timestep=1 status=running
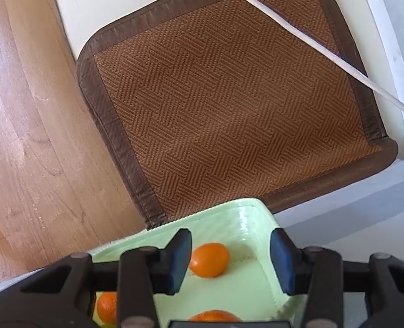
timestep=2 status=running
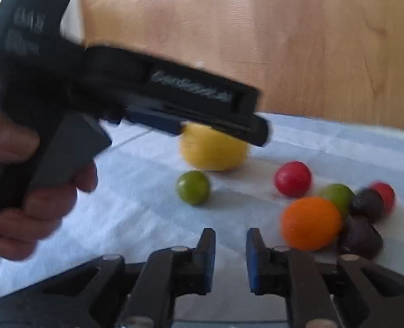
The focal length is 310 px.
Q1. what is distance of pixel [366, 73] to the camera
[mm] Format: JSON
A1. {"estimate_mm": 372}

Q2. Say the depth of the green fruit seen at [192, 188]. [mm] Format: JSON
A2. {"estimate_mm": 239}

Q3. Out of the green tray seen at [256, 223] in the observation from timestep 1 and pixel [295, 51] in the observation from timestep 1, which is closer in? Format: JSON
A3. {"estimate": "green tray seen at [256, 223] in the observation from timestep 1"}

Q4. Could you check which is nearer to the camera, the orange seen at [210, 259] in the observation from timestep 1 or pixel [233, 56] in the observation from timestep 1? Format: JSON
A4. {"estimate": "orange seen at [210, 259] in the observation from timestep 1"}

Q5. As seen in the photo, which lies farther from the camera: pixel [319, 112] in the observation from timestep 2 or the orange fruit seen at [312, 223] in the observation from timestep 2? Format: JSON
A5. {"estimate": "pixel [319, 112] in the observation from timestep 2"}

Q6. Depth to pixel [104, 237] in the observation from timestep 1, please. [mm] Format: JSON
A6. {"estimate_mm": 487}

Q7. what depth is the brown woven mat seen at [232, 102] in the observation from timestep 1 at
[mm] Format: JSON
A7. {"estimate_mm": 412}

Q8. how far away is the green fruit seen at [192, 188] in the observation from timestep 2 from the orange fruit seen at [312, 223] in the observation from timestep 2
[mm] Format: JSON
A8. {"estimate_mm": 98}

